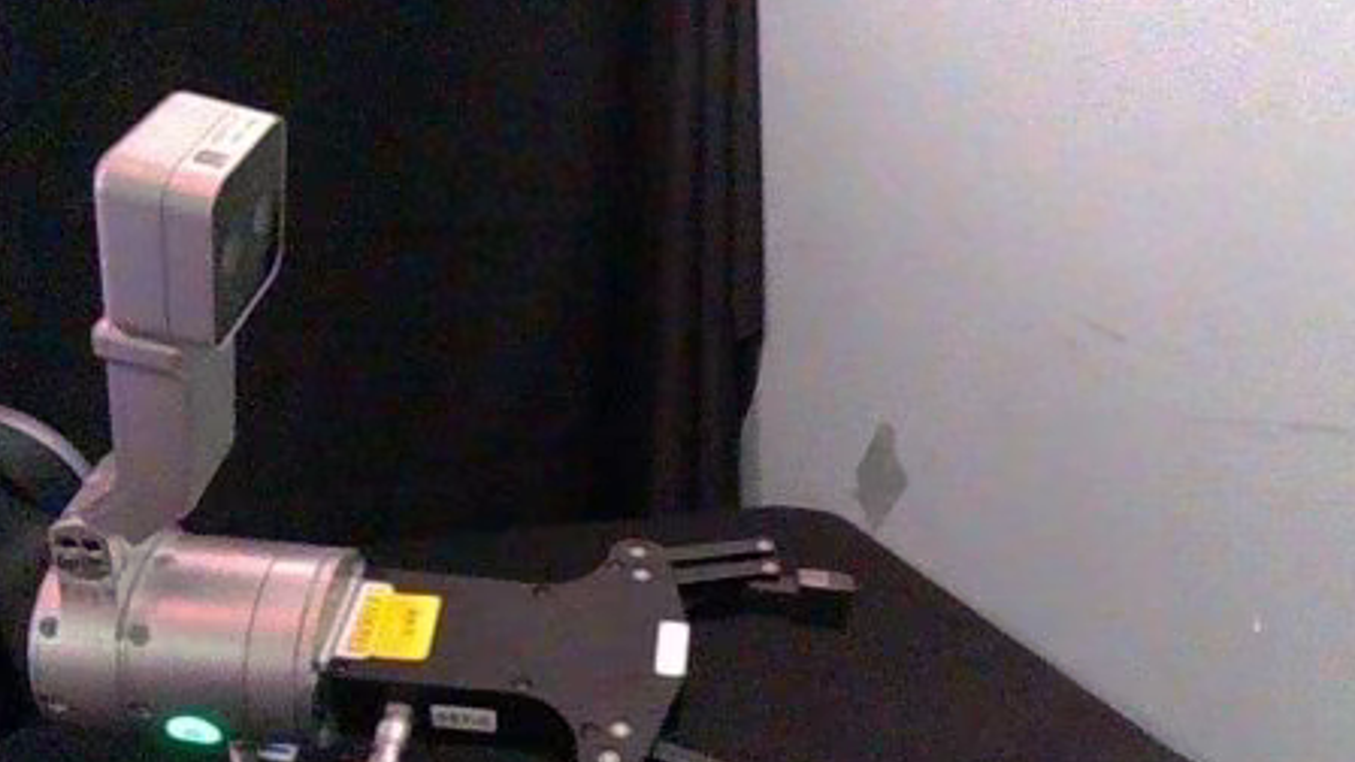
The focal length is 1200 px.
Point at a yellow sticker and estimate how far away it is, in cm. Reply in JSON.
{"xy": [394, 627], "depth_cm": 33.4}
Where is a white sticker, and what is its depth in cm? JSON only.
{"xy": [675, 636], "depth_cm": 34.3}
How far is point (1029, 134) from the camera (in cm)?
62.7
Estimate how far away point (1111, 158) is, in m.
0.572
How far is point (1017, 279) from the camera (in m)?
0.648
